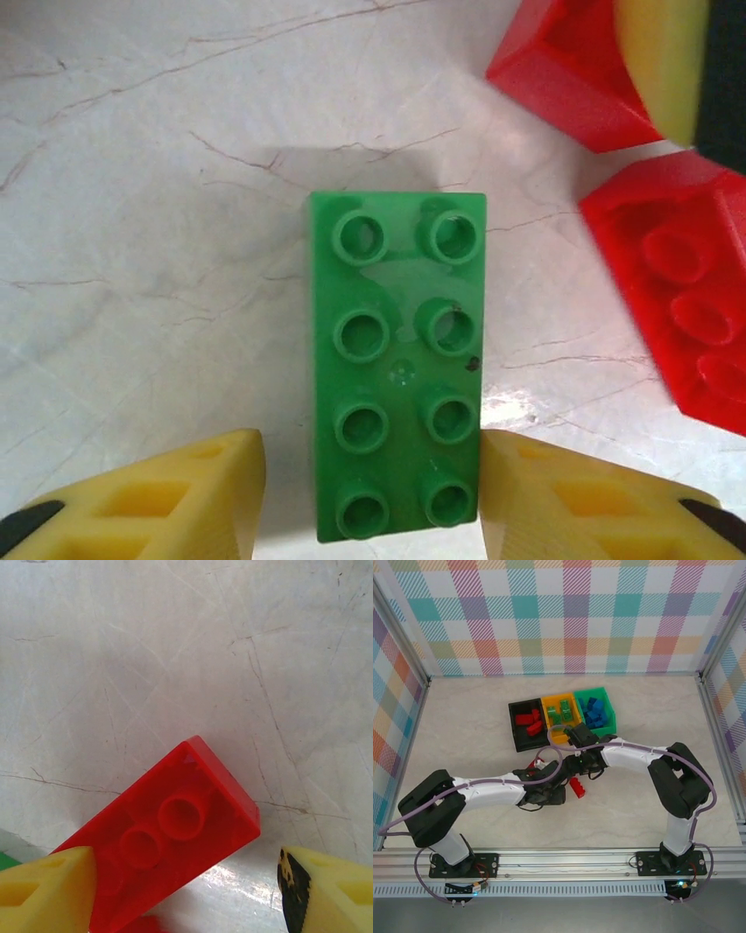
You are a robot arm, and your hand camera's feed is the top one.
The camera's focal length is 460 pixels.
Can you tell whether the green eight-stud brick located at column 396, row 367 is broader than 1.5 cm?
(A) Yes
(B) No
A
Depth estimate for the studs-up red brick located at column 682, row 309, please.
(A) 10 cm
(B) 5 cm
A
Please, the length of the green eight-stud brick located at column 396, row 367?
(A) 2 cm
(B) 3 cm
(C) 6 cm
C
